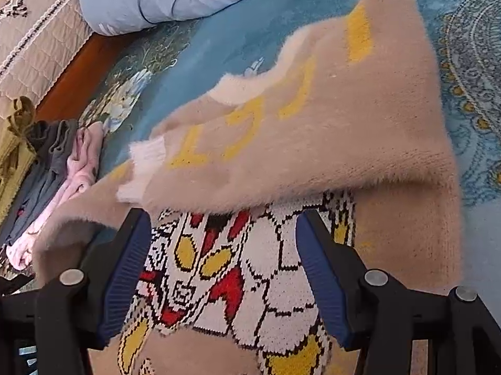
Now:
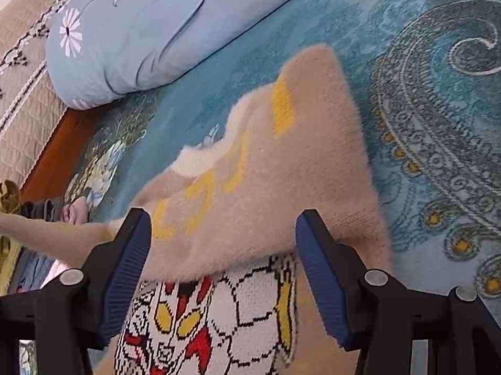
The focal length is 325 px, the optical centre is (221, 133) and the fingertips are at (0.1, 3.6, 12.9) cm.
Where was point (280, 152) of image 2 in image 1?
[355, 80]
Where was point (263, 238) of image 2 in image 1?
[330, 168]
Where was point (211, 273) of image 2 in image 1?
[253, 206]
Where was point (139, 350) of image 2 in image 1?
[152, 287]
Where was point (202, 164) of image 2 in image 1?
[247, 92]
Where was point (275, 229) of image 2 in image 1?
[345, 160]
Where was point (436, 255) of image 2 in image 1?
out of view
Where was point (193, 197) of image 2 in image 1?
[235, 123]
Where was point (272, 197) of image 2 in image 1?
[343, 125]
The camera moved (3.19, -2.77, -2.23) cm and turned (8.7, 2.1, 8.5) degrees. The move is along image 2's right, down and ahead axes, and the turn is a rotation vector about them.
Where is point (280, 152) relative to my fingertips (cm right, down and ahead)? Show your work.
In image 1: (355, 80)
Lens distortion: too large to triangulate
Estimated depth ≈ 21.3 cm
Right of the camera = (x - centre x) · depth / focal length = (280 - 221) · 21.3 / 325 = 3.9 cm
Down from the camera = (y - centre y) · depth / focal length = (152 - 133) · 21.3 / 325 = 1.2 cm
Offset = (right, down, depth) - fingertips = (3.9, 1.2, 21.3) - (0.1, 3.6, 12.9) = (3.8, -2.4, 8.4) cm
Is that point where the fingertips would close? no
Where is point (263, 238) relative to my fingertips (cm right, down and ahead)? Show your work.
In image 1: (330, 168)
Lens distortion: small
Without the rotation = (330, 168) rotated by (-8.7, -2.1, -8.5) degrees = (327, 202)
Shift in x = 327 - 263 = 64 px
Pixels from centre = 327 - 221 = 106 px
Depth = (focal length · move right - pixels from centre · move ahead) / shift = (325 · 3.19 - 106 · (-2.23)) / 64 = (1036.75 - (-236.38)) / 64 = 1273.13 / 64 = 19.9 cm
Right of the camera ≈ 2.7 cm
Down from the camera ≈ 6.8 cm
Offset = (right, down, depth) - fingertips = (2.7, 6.8, 19.9) - (0.1, 3.6, 12.9) = (2.6, 3.2, 7.0) cm
Is that point where the fingertips would close? no
